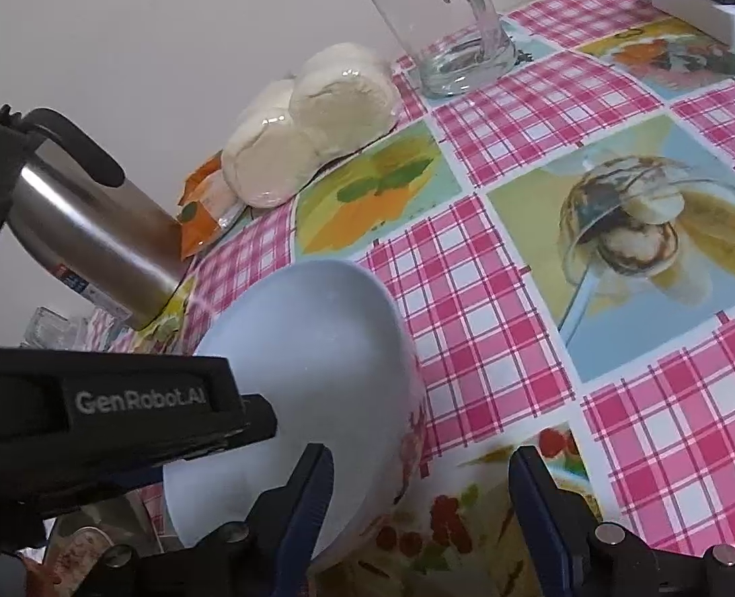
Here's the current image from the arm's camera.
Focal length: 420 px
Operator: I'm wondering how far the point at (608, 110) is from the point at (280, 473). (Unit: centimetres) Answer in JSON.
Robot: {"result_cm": 24.4}
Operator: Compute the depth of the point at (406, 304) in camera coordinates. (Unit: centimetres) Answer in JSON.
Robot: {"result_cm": 19.0}
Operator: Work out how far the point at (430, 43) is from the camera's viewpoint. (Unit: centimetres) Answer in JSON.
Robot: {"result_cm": 27.0}
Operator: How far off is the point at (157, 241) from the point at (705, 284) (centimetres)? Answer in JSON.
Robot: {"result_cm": 42.5}
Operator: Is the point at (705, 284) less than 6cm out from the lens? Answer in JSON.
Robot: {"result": false}
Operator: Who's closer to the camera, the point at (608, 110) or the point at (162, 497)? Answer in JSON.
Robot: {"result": "point at (608, 110)"}
